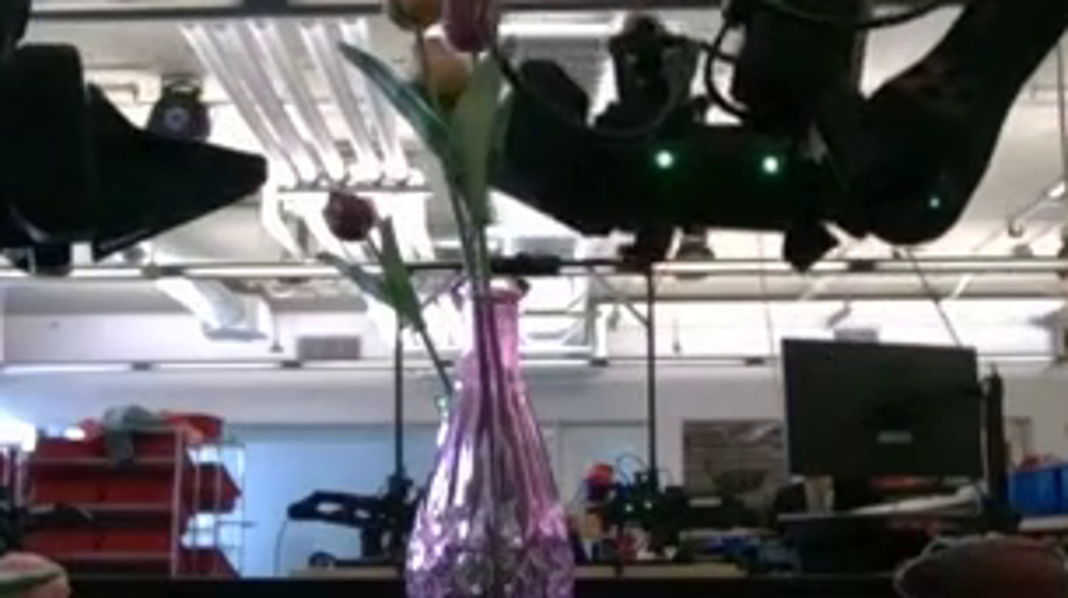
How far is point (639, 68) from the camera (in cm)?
61.3
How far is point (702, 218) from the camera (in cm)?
61.2
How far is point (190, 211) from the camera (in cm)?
45.1
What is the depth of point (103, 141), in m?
0.42
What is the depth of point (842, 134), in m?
0.54
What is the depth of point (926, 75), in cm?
53.9
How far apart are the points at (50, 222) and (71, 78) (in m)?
0.05
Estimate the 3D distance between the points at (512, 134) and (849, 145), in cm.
16.3
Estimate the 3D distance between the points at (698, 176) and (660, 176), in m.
0.02
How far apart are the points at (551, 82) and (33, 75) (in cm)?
27.9
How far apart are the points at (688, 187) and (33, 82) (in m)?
0.34
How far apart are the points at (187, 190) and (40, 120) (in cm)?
8.8
